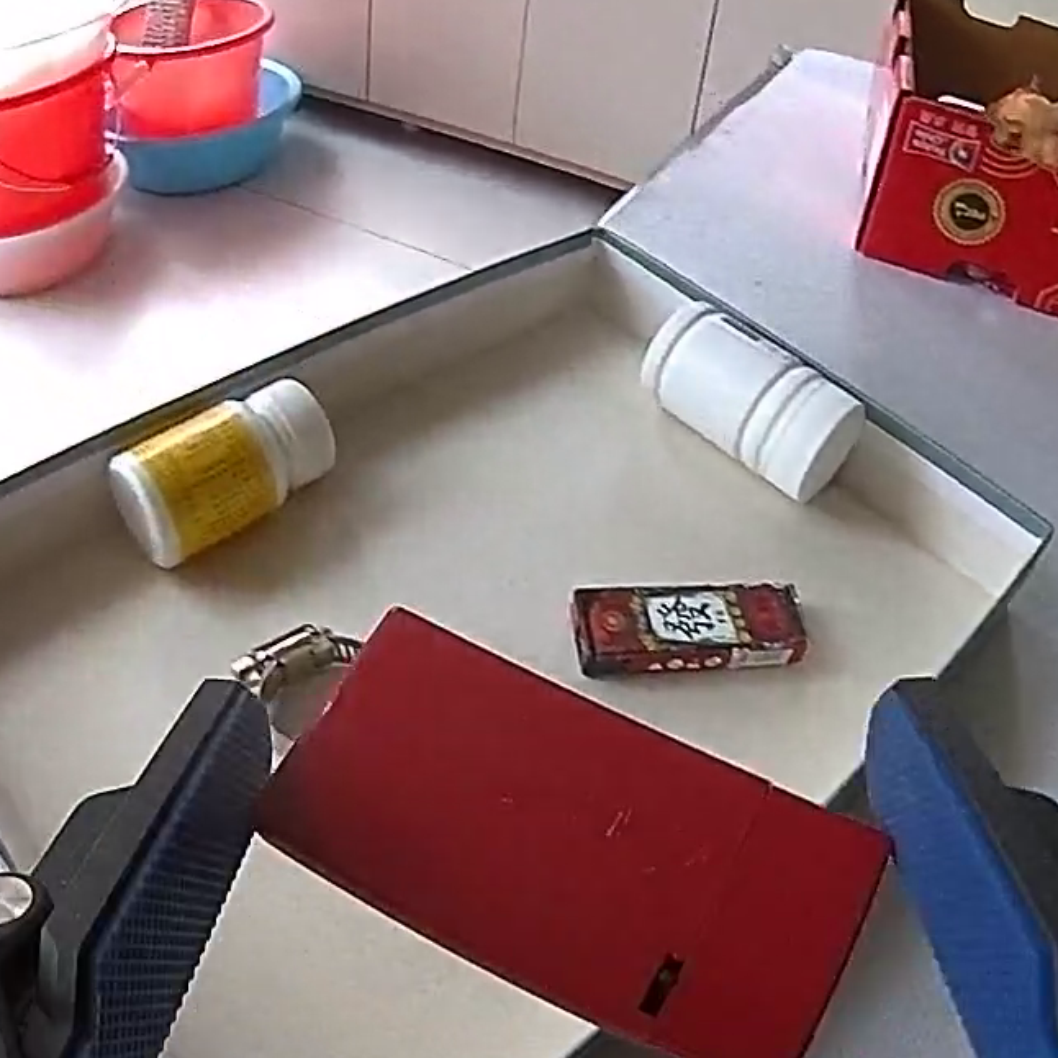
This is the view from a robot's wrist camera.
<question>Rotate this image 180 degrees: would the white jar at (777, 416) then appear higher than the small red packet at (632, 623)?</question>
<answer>no</answer>
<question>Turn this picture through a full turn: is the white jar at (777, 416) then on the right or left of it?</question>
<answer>right</answer>
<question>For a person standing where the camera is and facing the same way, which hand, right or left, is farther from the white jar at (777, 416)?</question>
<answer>left</answer>
